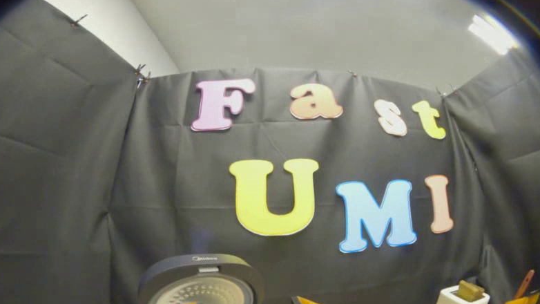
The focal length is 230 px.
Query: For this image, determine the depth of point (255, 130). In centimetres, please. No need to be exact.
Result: Around 100 cm.
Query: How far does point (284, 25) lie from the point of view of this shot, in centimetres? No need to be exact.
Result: About 222 cm.
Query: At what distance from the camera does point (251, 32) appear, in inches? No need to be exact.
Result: The camera is 93 in from point (251, 32).
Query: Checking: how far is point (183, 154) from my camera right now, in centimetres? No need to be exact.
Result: I'd estimate 91 cm.
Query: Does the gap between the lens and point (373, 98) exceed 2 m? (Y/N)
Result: N
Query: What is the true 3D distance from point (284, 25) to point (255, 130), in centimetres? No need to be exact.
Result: Around 204 cm, point to point.
